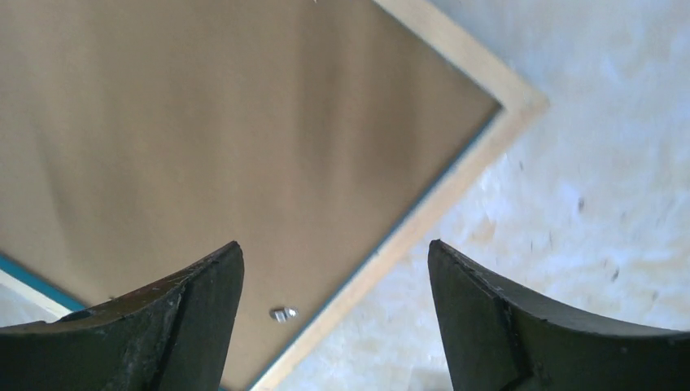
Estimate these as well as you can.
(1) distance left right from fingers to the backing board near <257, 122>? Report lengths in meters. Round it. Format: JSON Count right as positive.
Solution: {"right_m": -0.05}
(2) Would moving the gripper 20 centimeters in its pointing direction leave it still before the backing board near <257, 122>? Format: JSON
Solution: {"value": false}
